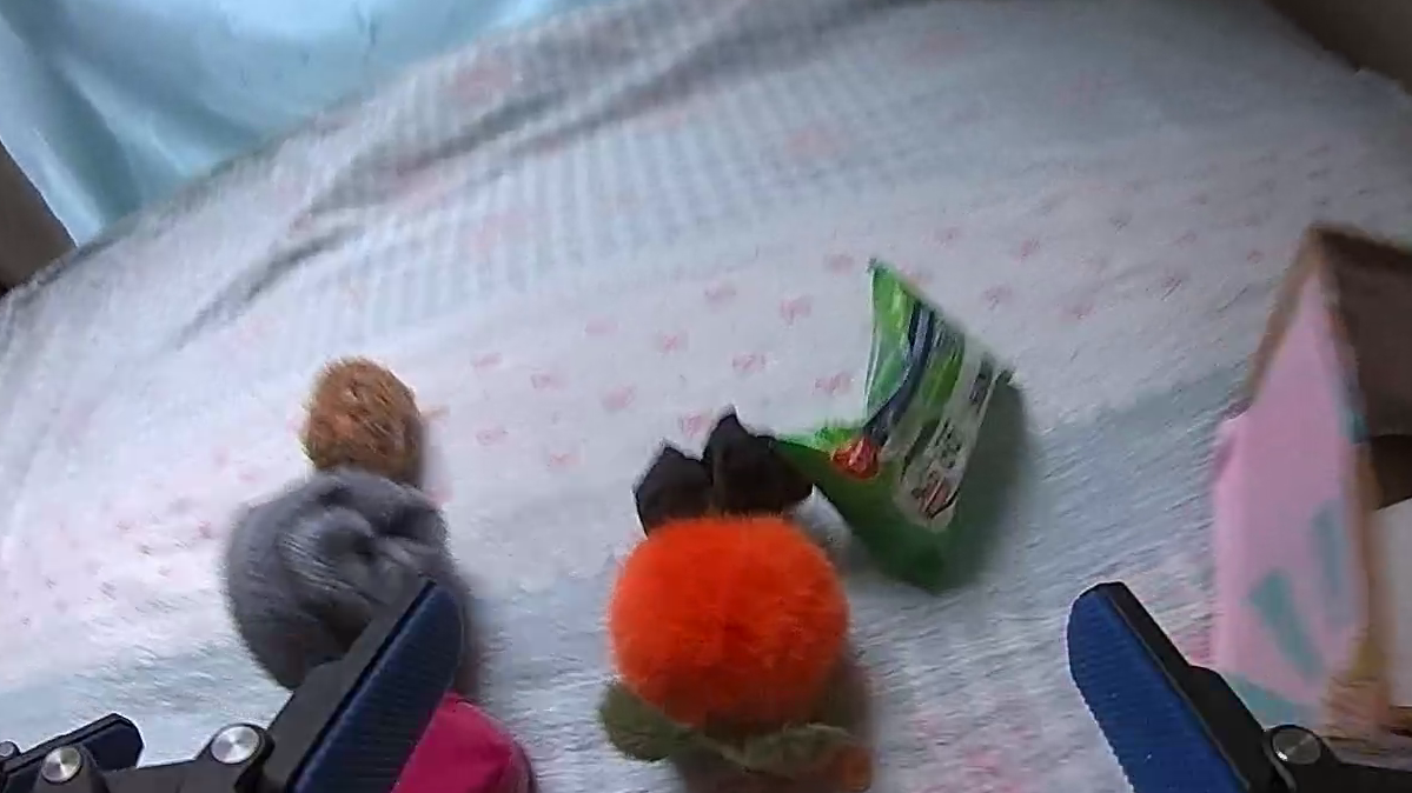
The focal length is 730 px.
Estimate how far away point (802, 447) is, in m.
0.237
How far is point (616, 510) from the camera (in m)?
0.282
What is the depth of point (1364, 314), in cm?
19.5
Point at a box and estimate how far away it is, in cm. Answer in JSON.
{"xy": [1376, 411], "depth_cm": 21.8}
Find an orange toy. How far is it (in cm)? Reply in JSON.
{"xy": [728, 618], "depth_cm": 19.1}
